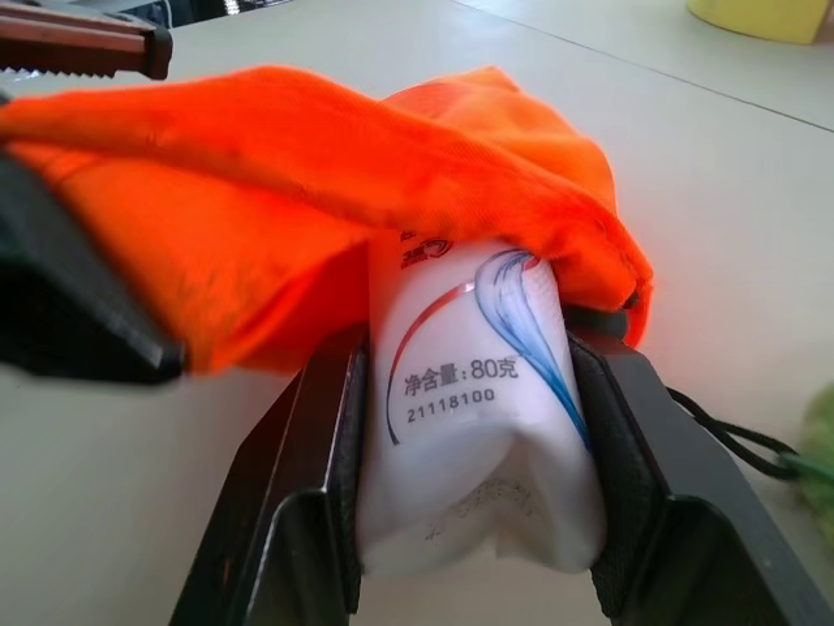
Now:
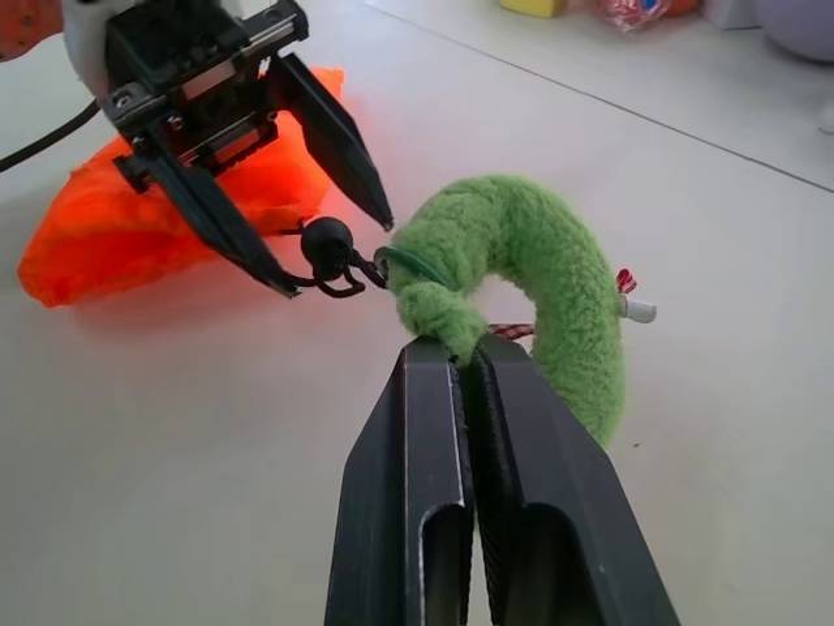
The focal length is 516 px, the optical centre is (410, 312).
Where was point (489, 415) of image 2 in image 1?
on the gripper
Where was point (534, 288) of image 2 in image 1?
out of view
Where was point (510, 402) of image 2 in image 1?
on the gripper
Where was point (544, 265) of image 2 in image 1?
out of view
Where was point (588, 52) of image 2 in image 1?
out of view
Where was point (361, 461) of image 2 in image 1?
on the gripper
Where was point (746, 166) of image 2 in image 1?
out of view
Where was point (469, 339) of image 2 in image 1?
moved
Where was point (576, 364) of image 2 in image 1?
out of view
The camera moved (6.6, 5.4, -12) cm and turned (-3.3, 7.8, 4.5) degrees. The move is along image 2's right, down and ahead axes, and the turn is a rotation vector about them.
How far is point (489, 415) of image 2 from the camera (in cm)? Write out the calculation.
Match in image 1: it moves with the camera, so can't triangulate
Depth: about 7.0 cm
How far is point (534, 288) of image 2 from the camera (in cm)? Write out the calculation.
Match in image 1: out of view, so can't triangulate
Depth: about 12.0 cm
